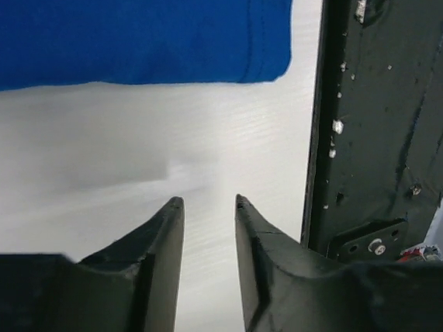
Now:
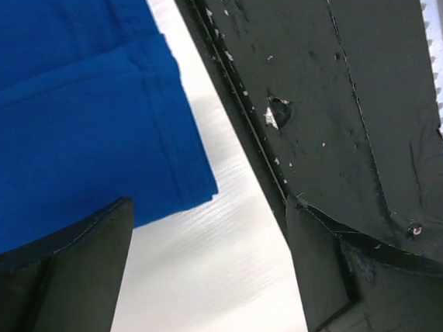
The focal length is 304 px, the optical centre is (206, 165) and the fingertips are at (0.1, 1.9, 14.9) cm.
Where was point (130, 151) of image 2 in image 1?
out of view
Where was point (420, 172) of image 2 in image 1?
out of view
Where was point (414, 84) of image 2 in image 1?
out of view
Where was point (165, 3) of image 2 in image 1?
out of view
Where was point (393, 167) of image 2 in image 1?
[431, 119]
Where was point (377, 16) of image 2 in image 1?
out of view
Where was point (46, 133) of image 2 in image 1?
out of view
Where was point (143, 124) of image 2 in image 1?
out of view
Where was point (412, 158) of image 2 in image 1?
out of view
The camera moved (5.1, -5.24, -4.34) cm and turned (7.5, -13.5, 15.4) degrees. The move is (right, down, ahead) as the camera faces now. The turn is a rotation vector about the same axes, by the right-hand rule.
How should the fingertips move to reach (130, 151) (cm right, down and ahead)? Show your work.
Same point in image 1: out of view, so can't triangulate
Depth by eye ≈ 16.8 cm
Right of the camera = (x − centre x) × depth / focal length = (130 − 206) × 16.8 / 304 = -4.2 cm
Down from the camera = (y − centre y) × depth / focal length = (151 − 165) × 16.8 / 304 = -0.8 cm
Offset = (right, down, depth) − fingertips = (-4.2, -0.8, 16.8) − (0.1, 1.9, 14.9) = (-4.3, -2.7, 1.9) cm
Between the fingers? no
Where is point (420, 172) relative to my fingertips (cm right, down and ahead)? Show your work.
Same point in image 1: out of view, so can't triangulate
Depth by eye ≈ 21.4 cm
Right of the camera ≈ 15.3 cm
Down from the camera ≈ 0.5 cm
Offset = (right, down, depth) − fingertips = (15.3, 0.5, 21.4) − (0.1, 1.9, 14.9) = (15.2, -1.4, 6.5) cm
Between the fingers? no
